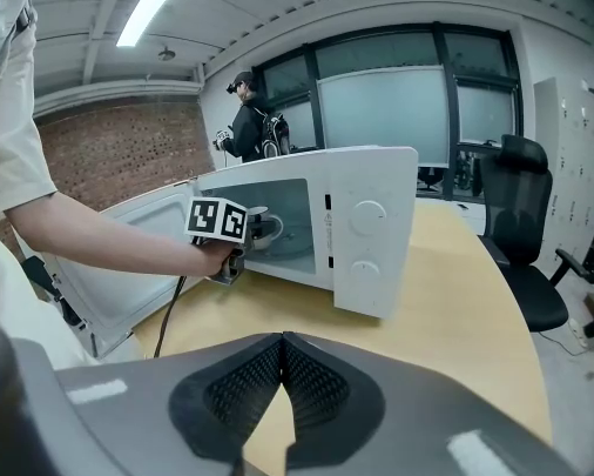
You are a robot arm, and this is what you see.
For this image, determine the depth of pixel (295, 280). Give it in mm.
352 millimetres.
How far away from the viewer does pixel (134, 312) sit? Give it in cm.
27.4 centimetres.
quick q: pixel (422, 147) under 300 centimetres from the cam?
Yes.
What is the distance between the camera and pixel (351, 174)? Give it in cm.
18.8 centimetres.
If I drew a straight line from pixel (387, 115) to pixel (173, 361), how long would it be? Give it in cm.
253.1 centimetres.
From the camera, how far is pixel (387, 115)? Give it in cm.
176.5 centimetres.
